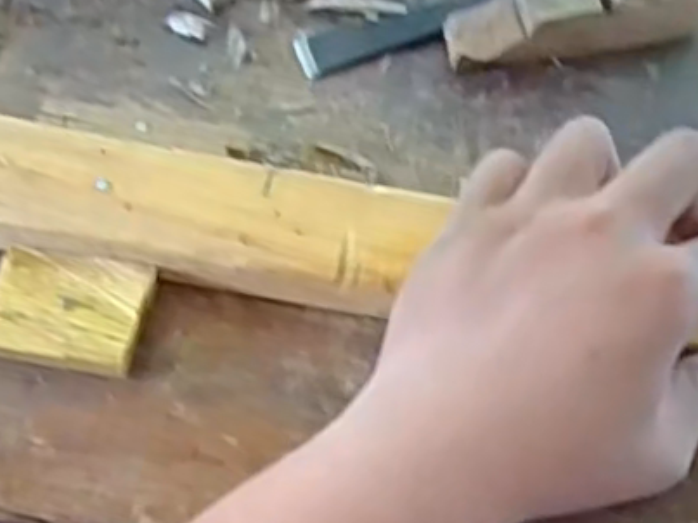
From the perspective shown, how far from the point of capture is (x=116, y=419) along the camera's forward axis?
325 mm

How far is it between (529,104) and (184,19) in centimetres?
13.9

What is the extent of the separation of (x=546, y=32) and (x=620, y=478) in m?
0.174

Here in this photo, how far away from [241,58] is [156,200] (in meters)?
0.081

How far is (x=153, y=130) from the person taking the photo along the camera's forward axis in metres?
0.363

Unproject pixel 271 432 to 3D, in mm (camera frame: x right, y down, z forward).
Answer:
(-25, 57, 326)

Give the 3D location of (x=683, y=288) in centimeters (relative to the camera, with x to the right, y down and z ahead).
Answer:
(9.5, 0.8, 27.6)

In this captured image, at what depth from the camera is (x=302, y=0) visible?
0.404 m

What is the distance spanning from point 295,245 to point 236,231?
0.020m

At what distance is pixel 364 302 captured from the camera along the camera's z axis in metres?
0.329

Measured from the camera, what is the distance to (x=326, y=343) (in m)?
0.339

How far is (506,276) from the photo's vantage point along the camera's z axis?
0.957 feet

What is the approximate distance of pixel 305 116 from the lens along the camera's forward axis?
381mm

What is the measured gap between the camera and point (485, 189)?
321mm

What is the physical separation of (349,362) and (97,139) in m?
0.116

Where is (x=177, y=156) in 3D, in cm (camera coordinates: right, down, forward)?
(-5.8, -3.5, 35.0)

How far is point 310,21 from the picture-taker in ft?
1.314

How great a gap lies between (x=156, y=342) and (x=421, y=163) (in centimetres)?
11.6
